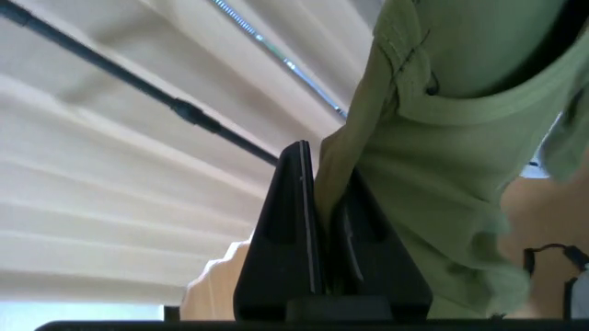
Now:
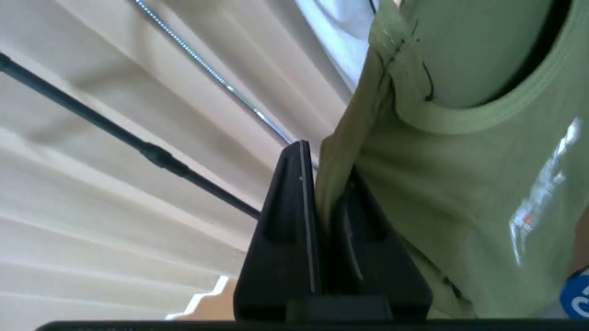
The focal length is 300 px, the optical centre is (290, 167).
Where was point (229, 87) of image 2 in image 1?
[258, 37]
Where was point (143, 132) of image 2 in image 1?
[169, 87]
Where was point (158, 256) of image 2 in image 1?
[194, 209]
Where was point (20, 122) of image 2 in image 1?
[52, 82]
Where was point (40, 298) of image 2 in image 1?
[93, 246]
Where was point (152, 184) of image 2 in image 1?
[183, 141]
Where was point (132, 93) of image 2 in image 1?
[157, 46]
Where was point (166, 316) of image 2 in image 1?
[205, 263]
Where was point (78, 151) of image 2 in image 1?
[110, 109]
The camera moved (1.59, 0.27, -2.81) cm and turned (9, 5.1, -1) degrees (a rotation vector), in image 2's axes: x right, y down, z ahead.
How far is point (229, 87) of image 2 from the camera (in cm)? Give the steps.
Match in image 1: (258, 37)
Lens distortion: small
Without the rotation = (258, 37) rotated by (-9, -5.1, 1) degrees = (235, 88)
Parallax in x = 235 - 229 = 6 px, too small to triangulate
Depth ≈ 75.9 cm
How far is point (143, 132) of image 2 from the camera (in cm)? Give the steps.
Match in image 1: (169, 87)
Lens distortion: small
Without the rotation = (169, 87) rotated by (-9, -5.1, 1) degrees = (142, 131)
Parallax in x = 142 - 143 = -1 px, too small to triangulate
Depth ≈ 75.4 cm
